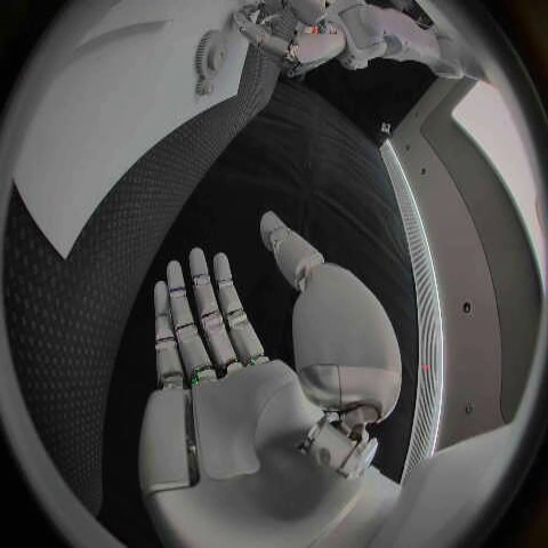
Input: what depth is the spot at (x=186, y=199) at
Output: 27.6 cm
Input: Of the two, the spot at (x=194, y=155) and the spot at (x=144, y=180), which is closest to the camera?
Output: The spot at (x=144, y=180)
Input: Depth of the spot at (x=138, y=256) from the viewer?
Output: 17.6 cm
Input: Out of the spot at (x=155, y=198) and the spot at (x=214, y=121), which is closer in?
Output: The spot at (x=155, y=198)
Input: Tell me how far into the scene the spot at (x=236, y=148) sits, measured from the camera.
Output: 37.0 cm
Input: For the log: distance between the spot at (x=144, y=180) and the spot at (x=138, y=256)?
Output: 9.2 cm
